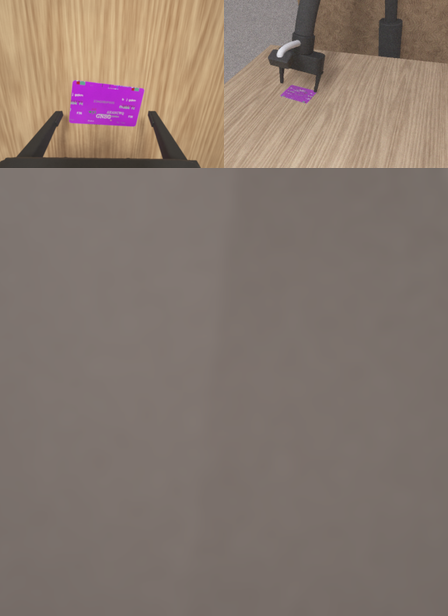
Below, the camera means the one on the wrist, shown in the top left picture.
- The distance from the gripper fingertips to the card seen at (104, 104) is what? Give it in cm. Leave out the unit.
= 2.5
